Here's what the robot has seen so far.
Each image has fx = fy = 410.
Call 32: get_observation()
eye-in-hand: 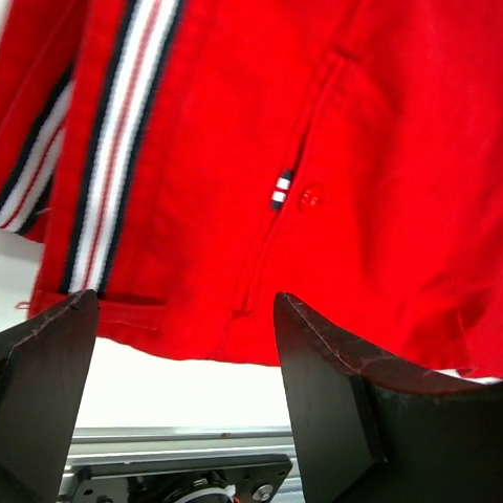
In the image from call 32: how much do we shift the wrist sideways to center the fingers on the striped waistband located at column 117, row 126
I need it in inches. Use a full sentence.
The side-to-side move that centers the gripper on the striped waistband located at column 117, row 126 is 0.9 in left.
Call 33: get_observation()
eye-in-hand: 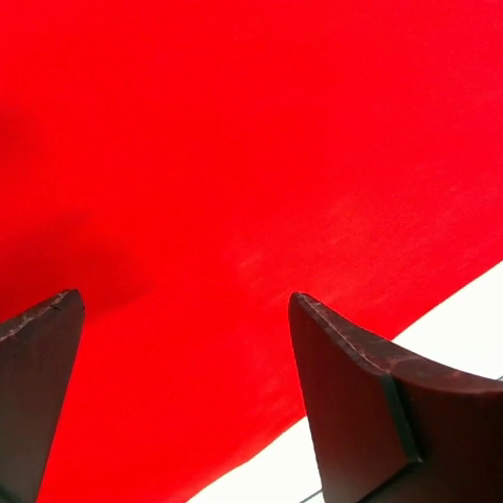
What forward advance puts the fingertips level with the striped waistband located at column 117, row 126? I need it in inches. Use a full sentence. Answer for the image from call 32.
Counting only the direction the gripper points, the striped waistband located at column 117, row 126 is ahead of the jaw tips by 1.8 in.
